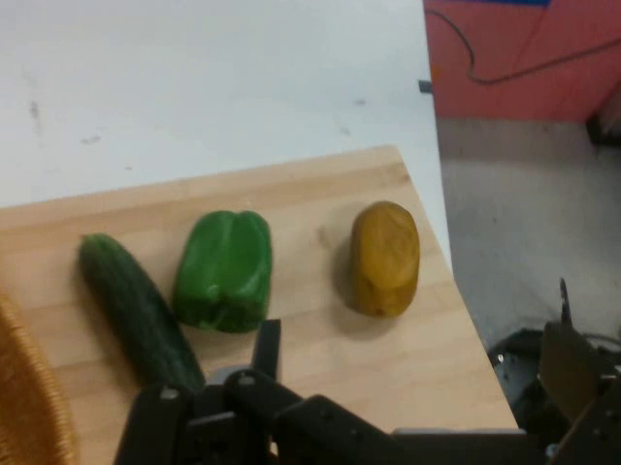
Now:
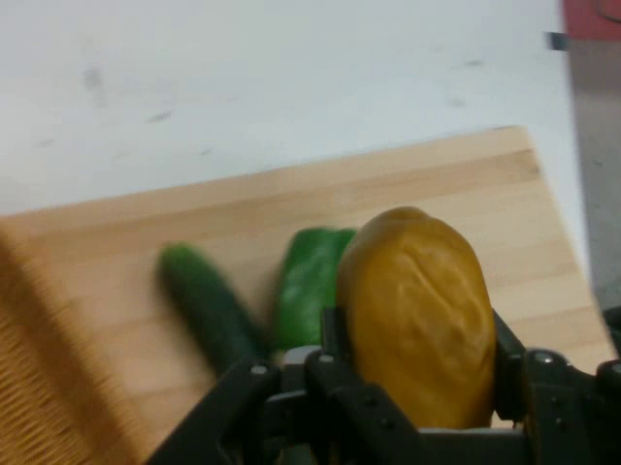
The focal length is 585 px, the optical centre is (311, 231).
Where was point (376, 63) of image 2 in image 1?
[276, 99]
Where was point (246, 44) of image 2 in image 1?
[165, 83]
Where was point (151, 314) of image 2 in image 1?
[70, 297]
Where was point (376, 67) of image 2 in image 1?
[276, 102]
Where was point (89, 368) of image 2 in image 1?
[9, 315]
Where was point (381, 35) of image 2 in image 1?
[280, 78]
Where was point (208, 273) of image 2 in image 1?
[121, 253]
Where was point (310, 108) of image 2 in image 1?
[219, 133]
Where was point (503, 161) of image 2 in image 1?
[380, 172]
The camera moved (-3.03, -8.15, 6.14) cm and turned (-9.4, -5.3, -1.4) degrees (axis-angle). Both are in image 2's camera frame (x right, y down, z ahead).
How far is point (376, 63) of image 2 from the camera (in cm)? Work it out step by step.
Same point in image 1: (276, 99)
Lens distortion: small
Without the rotation = (276, 99) rotated by (9.4, 5.3, 1.4) degrees = (334, -7)
Shift in y = -7 - 63 = -70 px
Pixels from centre = -7 - 231 = -238 px
Depth = (focal length * move down - pixels from centre * move ahead) / shift = (585 * (-8.15) - (-238) * 6.14) / (-70) = (-4767.75 - (-1461.32)) / (-70) = -3306.43 / (-70) = 47.2 cm
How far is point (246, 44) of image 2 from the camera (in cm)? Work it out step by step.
Same point in image 1: (165, 83)
Lens distortion: small
Without the rotation = (165, 83) rotated by (9.4, 5.3, 1.4) degrees = (220, -24)
Shift in y = -24 - 44 = -68 px
Pixels from centre = -24 - 231 = -255 px
Depth = (focal length * move down - pixels from centre * move ahead) / shift = (585 * (-8.15) - (-255) * 6.14) / (-68) = (-4767.75 - (-1565.7)) / (-68) = -3202.05 / (-68) = 47.1 cm
